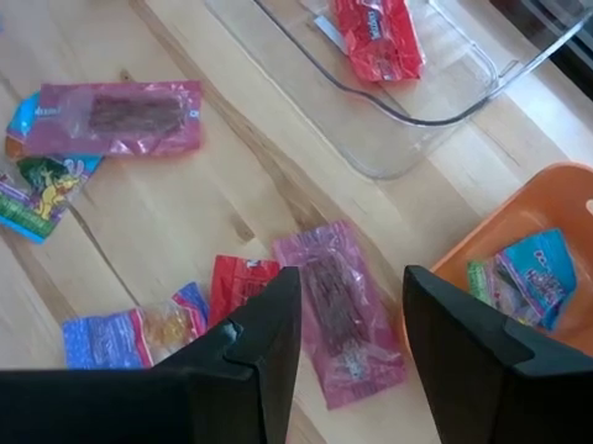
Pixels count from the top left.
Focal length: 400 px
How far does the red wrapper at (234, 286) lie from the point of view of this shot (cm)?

Roughly 26.3 centimetres from the viewpoint.

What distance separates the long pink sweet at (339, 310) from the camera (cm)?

I'd estimate 25.7 centimetres.

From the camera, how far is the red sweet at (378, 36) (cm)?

It's roughly 30.0 centimetres from the lens.

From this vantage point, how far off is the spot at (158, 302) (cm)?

Around 26.3 centimetres.

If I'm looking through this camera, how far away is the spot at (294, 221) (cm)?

27.6 centimetres from the camera.

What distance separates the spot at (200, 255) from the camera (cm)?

Depth: 27.1 centimetres.

